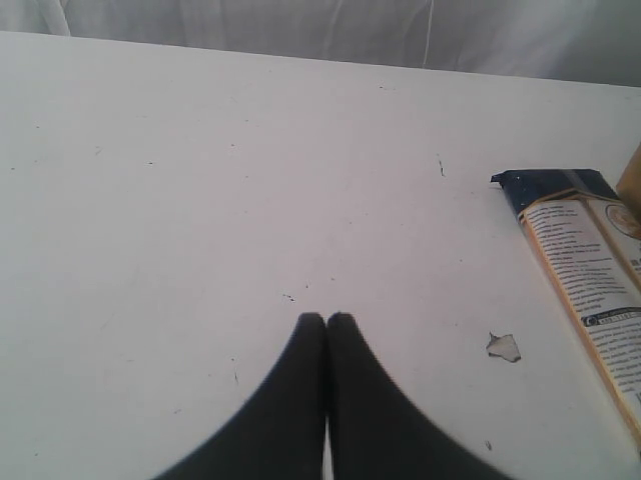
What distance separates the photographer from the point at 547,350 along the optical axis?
31.2cm

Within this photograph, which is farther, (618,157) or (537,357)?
(618,157)

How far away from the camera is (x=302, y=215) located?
407 mm

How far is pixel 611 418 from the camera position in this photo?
0.904 ft

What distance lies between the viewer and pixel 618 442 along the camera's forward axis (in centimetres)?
26.4

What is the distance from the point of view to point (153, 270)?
1.126 feet

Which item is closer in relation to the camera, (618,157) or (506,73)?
(618,157)

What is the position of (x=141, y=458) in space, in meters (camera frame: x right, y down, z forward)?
(-0.085, 0.116, 0.240)

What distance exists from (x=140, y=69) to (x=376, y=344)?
493 mm

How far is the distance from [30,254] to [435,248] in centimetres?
29.5

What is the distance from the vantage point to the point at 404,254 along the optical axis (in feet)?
1.232

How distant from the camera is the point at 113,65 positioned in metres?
0.630

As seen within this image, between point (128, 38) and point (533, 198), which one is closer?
point (533, 198)

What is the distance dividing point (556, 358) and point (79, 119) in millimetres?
479

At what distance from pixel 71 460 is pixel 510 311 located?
27.1cm

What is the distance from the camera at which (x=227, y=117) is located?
1.773ft

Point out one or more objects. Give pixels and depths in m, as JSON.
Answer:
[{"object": "long dark-blue-and-white pasta packet", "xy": [586, 270], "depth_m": 0.344}]

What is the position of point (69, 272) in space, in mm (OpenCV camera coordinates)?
(-169, 37, 337)
